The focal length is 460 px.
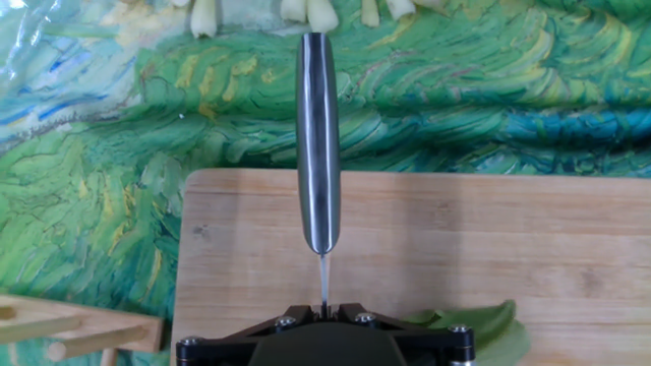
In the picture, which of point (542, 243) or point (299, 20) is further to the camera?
point (299, 20)

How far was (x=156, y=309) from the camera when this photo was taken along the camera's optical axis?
1.062 ft

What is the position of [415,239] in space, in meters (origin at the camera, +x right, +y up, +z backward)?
(0.070, -0.050, -0.308)

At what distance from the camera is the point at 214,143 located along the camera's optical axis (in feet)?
1.143

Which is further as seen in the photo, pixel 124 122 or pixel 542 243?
pixel 124 122

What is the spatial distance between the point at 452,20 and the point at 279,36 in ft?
0.434

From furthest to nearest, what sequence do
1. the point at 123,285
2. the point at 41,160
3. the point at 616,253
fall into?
the point at 41,160, the point at 123,285, the point at 616,253

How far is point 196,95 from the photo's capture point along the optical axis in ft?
1.204

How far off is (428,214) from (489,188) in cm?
4.2

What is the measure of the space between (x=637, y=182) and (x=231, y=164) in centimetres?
26.3

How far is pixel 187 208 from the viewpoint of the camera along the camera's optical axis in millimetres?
325

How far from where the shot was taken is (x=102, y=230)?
342 millimetres

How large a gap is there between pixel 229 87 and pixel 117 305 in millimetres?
166

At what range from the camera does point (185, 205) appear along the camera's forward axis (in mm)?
326

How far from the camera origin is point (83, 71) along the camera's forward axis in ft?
1.245

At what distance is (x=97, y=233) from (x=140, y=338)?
0.258 feet

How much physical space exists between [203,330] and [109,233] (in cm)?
9.5

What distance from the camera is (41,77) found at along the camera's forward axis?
0.380 metres

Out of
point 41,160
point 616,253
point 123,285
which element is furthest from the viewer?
point 41,160

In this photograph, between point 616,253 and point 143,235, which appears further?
point 143,235

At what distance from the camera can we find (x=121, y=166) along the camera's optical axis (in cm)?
35.2

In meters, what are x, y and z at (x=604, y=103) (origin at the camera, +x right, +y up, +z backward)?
(0.217, 0.037, -0.351)

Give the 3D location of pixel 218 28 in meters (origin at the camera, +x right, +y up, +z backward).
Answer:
(-0.062, 0.097, -0.388)
